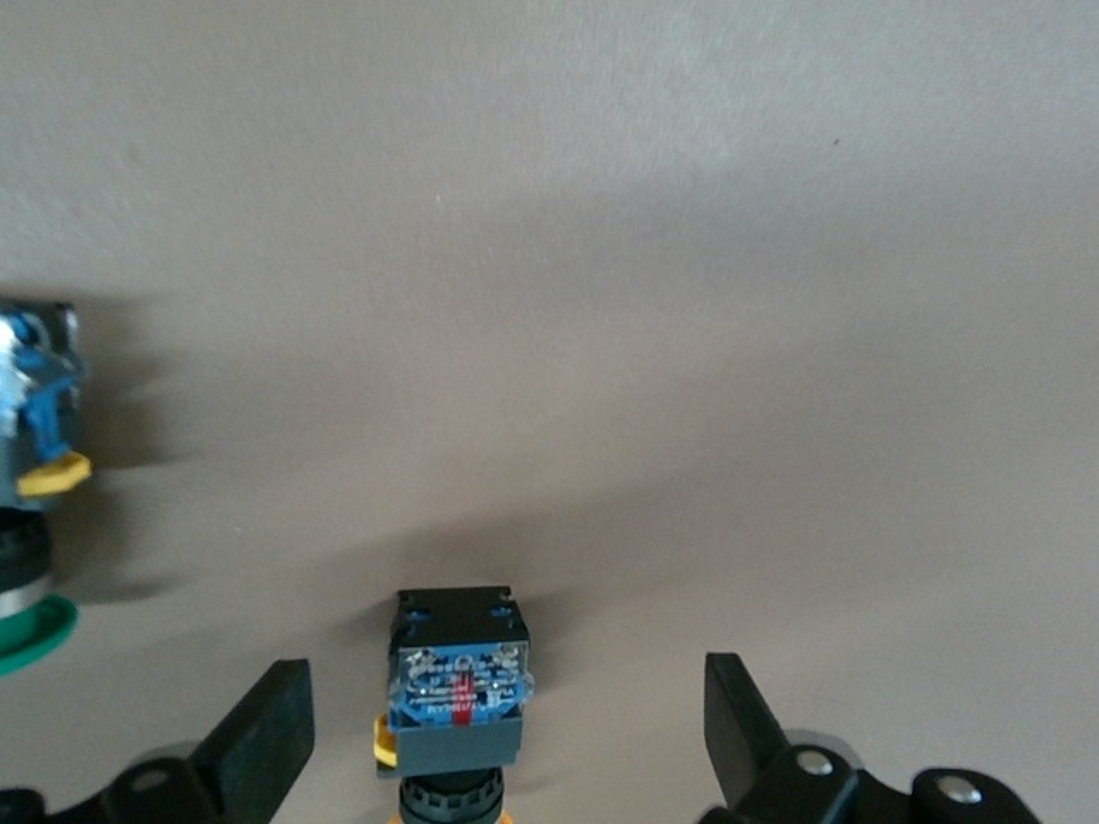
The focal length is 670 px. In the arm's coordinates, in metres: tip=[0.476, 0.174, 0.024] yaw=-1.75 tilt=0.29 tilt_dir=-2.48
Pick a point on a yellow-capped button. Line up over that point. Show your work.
Yellow-capped button: at (457, 678)
Spot straight below the gripper: (507, 647)
Error right in the picture ≈ -0.013 m
Error up in the picture ≈ -0.006 m
Picture right, in the arm's axes = (cos(yaw), sin(yaw)) = (cos(-1.75), sin(-1.75)) = (-0.178, -0.984)
Picture up, in the arm's axes = (-sin(yaw), cos(yaw)) = (0.984, -0.178)
Move = error right * picture right + error up * picture up = -0.013 * (-0.178, -0.984) + (-0.006) * (0.984, -0.178) = (-0.004, 0.014) m
New position = tip + move = (0.476, 0.174) + (-0.004, 0.014) = (0.472, 0.188) m
Distance to move = sqrt((-0.004)^2 + 0.014^2) = 0.015 m
Already lined up (within 0.02 m)? 0.015 < 0.02, so yes
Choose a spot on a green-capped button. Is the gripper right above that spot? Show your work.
Green-capped button: at (31, 515)
Spot straight below the gripper: (507, 647)
Error right in the picture ≈ -0.101 m
Error up in the picture ≈ 0.048 m
Picture right, in the arm's axes = (cos(yaw), sin(yaw)) = (cos(-1.75), sin(-1.75)) = (-0.178, -0.984)
Picture up, in the arm's axes = (-sin(yaw), cos(yaw)) = (0.984, -0.178)
Move = error right * picture right + error up * picture up = -0.101 * (-0.178, -0.984) + 0.048 * (0.984, -0.178) = (0.065, 0.091) m
New position = tip + move = (0.476, 0.174) + (0.065, 0.091) = (0.541, 0.265) m
Distance to move = sqrt(0.065^2 + 0.091^2) = 0.112 m
Lined up (within 0.02 m)? 0.112 >= 0.02, so no
